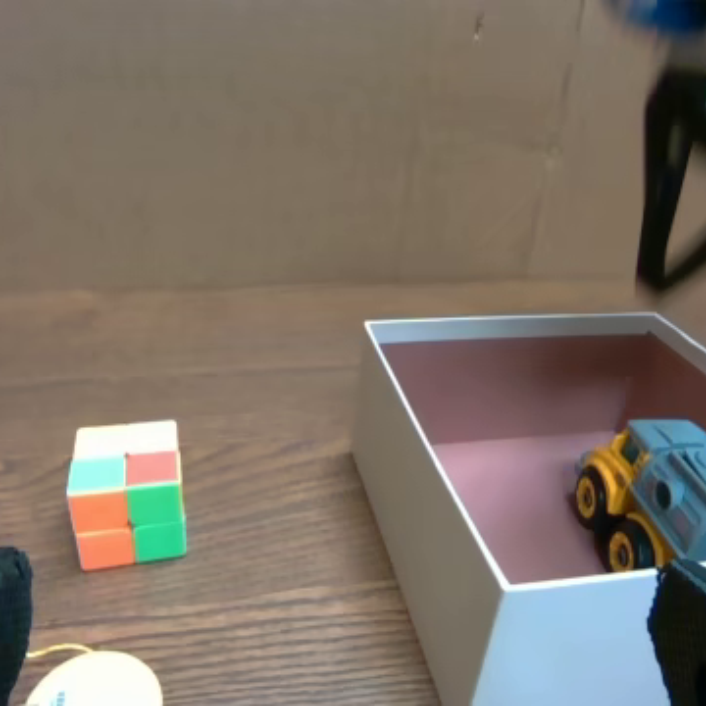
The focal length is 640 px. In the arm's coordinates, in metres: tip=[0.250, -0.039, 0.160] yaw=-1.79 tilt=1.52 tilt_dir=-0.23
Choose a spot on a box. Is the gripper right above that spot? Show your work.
Box: at (497, 393)
Going straight down, the gripper lands: below the image
Error right in the image ≈ 0.108 m
Error up in the image ≈ 0.275 m
Image right, in the arm's axes = (cos(yaw), sin(yaw)) = (cos(-1.79), sin(-1.79)) = (-0.217, -0.976)
Image up, in the arm's axes = (-sin(yaw), cos(yaw)) = (0.976, -0.217)
Move = error right * image right + error up * image up = 0.108 * (-0.217, -0.976) + 0.275 * (0.976, -0.217) = (0.245, -0.165) m
New position = tip + move = (0.250, -0.039) + (0.245, -0.165) = (0.495, -0.204) m
Distance to move = sqrt(0.245^2 + (-0.165)^2) = 0.295 m
Lined up (within 0.02 m)? 0.295 >= 0.02, so no
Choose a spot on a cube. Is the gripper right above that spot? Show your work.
Cube: at (122, 491)
Going straight down, the gripper lands: below the image
Error right in the image ≈ -0.088 m
Error up in the image ≈ 0.152 m
Image right, in the arm's axes = (cos(yaw), sin(yaw)) = (cos(-1.79), sin(-1.79)) = (-0.217, -0.976)
Image up, in the arm's axes = (-sin(yaw), cos(yaw)) = (0.976, -0.217)
Move = error right * image right + error up * image up = -0.088 * (-0.217, -0.976) + 0.152 * (0.976, -0.217) = (0.167, 0.053) m
New position = tip + move = (0.250, -0.039) + (0.167, 0.053) = (0.417, 0.014) m
Distance to move = sqrt(0.167^2 + 0.053^2) = 0.175 m
Lined up (within 0.02 m)? 0.175 >= 0.02, so no
